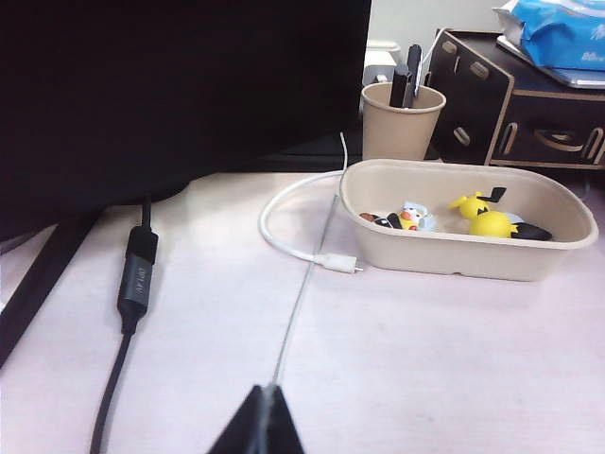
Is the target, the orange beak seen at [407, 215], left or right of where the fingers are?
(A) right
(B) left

(A)

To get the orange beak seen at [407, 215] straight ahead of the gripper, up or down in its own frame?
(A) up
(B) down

(B)

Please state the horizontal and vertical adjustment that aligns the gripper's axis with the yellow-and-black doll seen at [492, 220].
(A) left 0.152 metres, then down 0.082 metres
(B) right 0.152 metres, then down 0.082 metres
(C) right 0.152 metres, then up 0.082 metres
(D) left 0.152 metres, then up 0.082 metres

(B)

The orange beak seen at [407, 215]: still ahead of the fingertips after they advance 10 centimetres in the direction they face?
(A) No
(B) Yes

(B)

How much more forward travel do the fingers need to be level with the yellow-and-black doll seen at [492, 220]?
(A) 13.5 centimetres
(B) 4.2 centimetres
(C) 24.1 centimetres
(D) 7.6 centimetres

(C)

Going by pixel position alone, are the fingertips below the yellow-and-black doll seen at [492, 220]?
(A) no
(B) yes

(B)

